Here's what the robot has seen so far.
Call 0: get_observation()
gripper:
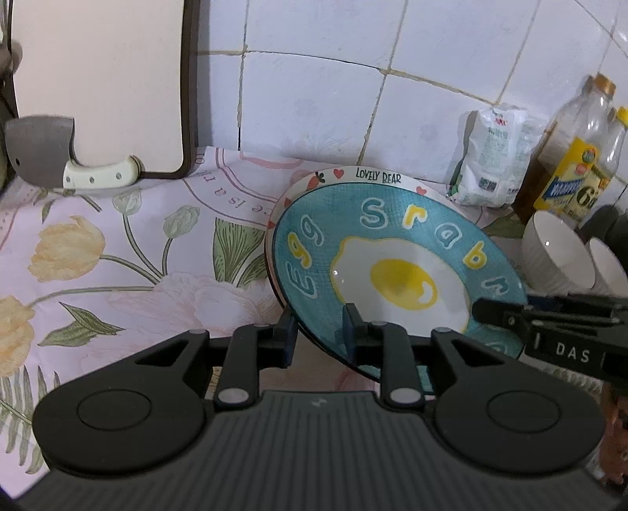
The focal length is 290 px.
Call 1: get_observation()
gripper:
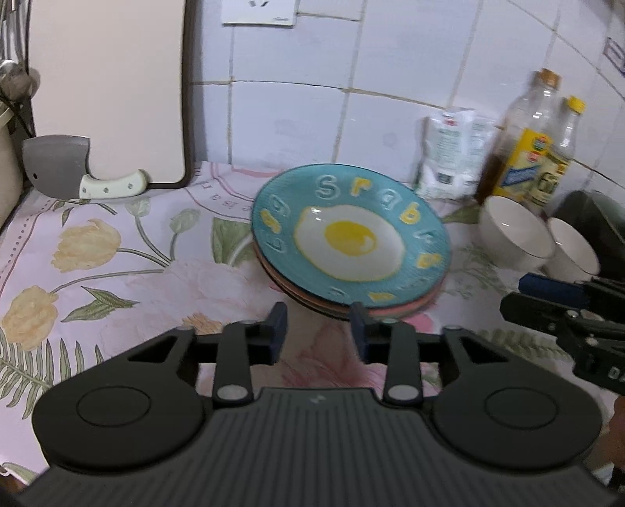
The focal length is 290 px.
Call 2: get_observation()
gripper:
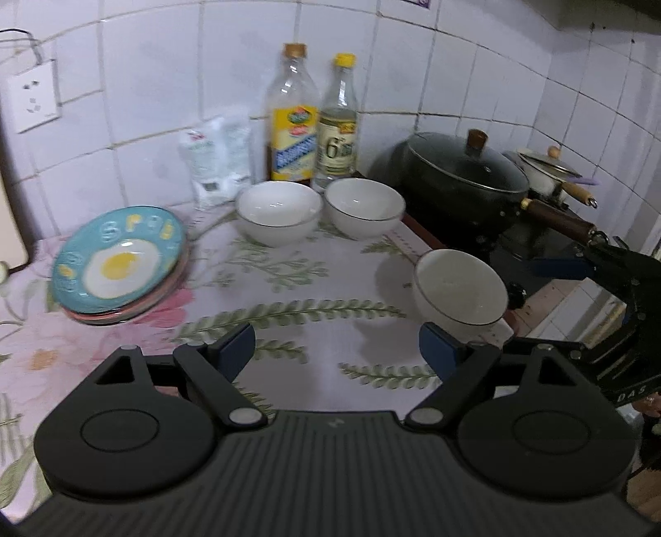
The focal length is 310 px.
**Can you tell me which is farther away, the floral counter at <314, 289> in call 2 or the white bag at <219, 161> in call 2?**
The white bag

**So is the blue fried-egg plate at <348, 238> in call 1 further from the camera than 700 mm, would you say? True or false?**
False

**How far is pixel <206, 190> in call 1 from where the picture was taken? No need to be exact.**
352 mm

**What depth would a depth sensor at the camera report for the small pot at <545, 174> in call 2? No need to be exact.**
643 mm

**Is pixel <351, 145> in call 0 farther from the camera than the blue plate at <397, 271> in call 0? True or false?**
True

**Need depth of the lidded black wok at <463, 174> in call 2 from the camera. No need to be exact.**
447 mm

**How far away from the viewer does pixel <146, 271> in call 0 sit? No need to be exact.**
217 mm

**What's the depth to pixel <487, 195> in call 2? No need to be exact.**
436 mm

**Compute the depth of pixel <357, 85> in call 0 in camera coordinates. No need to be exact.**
282 mm

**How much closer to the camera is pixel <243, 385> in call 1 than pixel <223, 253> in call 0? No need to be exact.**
180 mm

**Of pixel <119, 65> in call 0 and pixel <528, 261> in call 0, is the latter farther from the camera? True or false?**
True

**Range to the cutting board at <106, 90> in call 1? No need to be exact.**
256 mm

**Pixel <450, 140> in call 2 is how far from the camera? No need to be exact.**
535 mm

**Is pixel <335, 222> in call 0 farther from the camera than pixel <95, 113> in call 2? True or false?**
False

